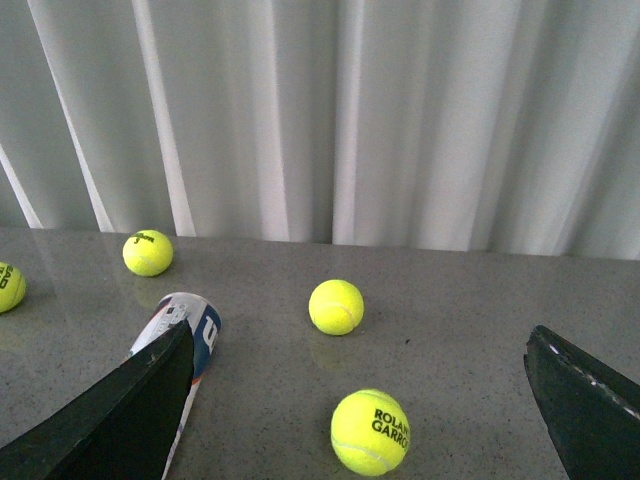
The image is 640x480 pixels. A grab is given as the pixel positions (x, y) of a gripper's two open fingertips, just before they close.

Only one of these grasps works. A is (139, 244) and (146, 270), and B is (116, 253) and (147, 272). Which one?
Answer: A

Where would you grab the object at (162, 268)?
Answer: [[119, 261], [177, 250]]

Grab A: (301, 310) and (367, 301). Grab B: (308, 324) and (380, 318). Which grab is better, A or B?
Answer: A

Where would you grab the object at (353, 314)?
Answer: [[307, 299], [366, 321]]

